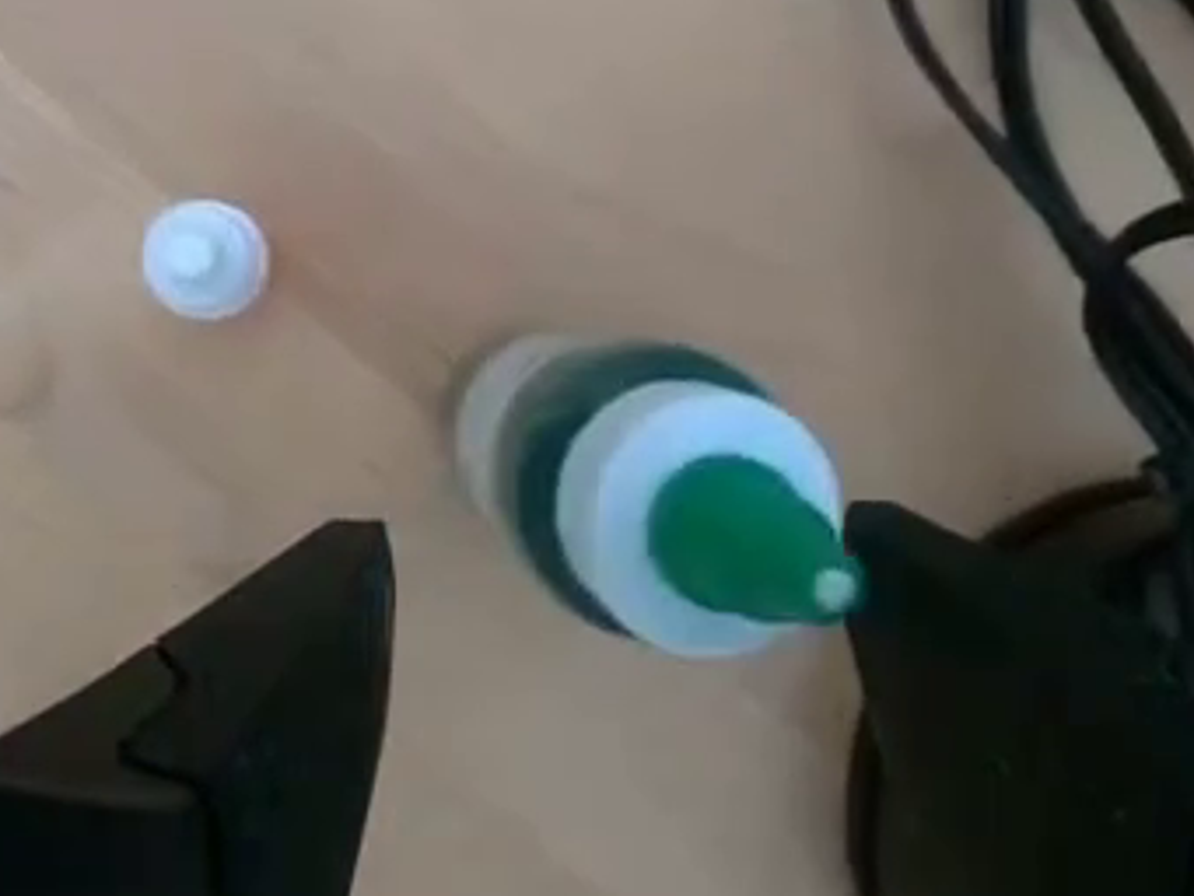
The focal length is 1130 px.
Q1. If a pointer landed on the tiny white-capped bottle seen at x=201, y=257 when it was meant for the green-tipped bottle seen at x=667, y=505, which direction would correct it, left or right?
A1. right

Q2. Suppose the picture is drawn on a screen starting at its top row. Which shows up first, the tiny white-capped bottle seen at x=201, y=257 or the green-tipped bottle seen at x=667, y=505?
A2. the tiny white-capped bottle

